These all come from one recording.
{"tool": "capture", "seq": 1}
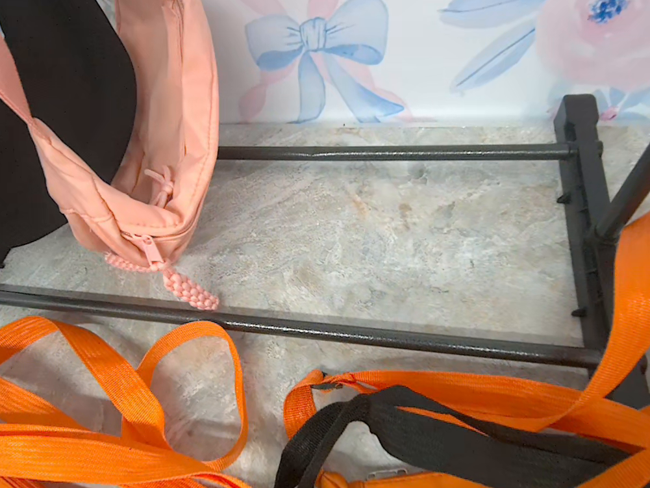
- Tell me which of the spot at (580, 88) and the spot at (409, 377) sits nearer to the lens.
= spot at (409, 377)
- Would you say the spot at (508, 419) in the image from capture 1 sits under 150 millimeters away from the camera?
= No
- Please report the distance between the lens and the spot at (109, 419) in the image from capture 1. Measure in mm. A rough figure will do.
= 333
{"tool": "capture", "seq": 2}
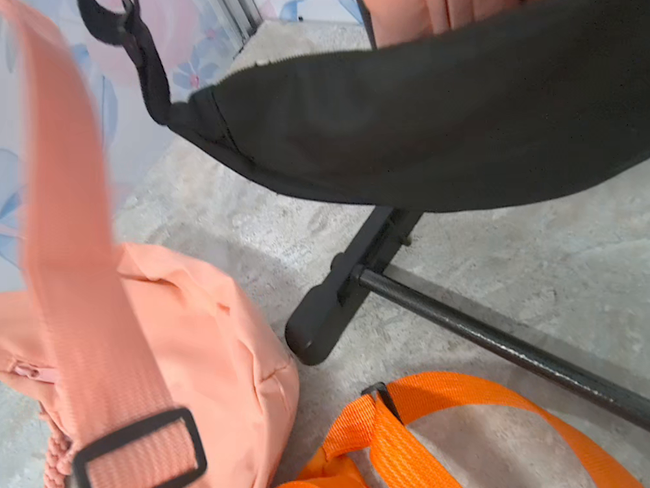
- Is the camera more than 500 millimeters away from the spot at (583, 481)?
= No
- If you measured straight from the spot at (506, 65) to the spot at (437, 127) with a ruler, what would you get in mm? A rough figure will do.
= 31
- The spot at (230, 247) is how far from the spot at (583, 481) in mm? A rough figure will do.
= 301
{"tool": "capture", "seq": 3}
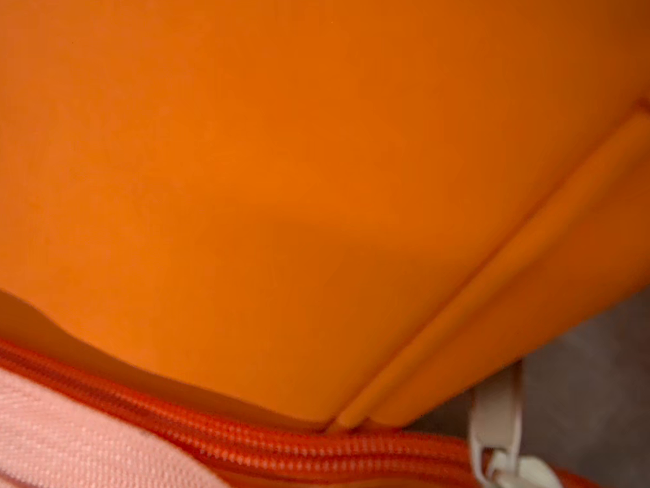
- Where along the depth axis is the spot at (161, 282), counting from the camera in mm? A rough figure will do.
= 83
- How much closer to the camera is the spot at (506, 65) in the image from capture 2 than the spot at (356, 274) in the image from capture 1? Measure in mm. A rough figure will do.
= 248
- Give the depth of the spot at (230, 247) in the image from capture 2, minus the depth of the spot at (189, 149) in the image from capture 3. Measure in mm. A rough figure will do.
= 313
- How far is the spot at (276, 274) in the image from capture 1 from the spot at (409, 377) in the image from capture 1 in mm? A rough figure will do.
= 154
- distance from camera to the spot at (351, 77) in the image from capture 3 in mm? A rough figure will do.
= 70
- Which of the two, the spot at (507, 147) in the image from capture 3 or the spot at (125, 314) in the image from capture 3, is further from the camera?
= spot at (125, 314) in the image from capture 3
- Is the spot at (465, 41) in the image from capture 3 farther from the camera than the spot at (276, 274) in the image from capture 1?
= No
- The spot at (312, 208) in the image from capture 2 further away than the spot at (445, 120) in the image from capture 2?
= Yes
